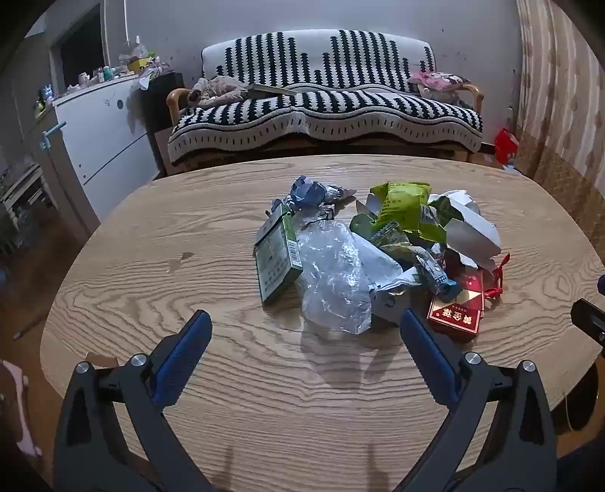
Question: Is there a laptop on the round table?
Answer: No, there is no laptop on the table.

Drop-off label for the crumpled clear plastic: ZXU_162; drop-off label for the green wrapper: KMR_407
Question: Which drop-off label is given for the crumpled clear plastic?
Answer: The drop-off label for the crumpled clear plastic is ZXU_162.

Question: Pixel (x=193, y=61) is it farther from camera than pixel (x=204, y=365)? (yes/no)
Answer: Yes.

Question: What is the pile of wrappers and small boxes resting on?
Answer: The wooden table

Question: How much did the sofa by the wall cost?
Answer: I can't tell the sofa's price from the photo.

Question: Let me check the distance from pixel (x=314, y=214) to the wooden table at (x=151, y=265). I need it in centimetres.
Answer: Around 23.6 cm.

Question: is the camera less than 44 cm away from the wooden table at (x=151, y=265)
(yes/no)
Answer: Yes.

Question: Order pixel (x=312, y=84) and pixel (x=314, y=214) by distance to the camera: which is closest?
Answer: Going with pixel (x=314, y=214).

